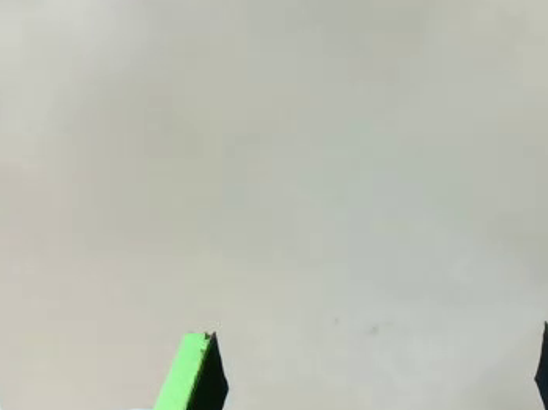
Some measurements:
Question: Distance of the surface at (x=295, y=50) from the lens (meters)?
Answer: It's 0.471 meters away.

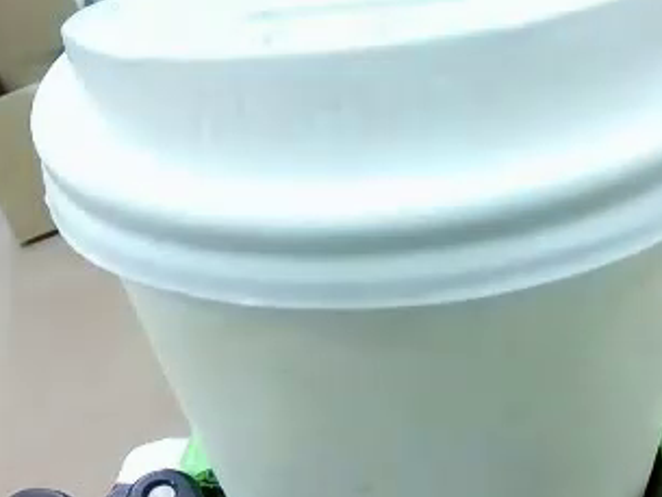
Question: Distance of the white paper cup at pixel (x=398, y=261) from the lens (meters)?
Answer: It's 0.059 meters away.

